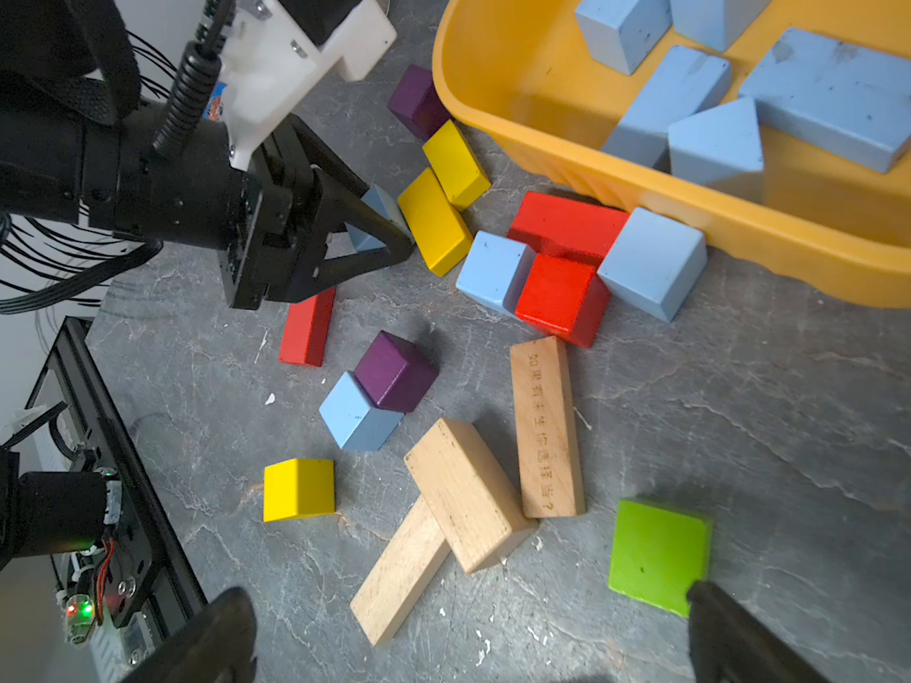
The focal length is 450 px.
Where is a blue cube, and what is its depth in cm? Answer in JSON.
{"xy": [657, 258], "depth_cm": 17.6}
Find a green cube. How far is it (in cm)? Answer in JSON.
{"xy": [662, 538], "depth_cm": 15.4}
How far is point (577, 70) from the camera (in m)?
0.246
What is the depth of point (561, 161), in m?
0.173
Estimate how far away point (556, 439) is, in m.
0.197
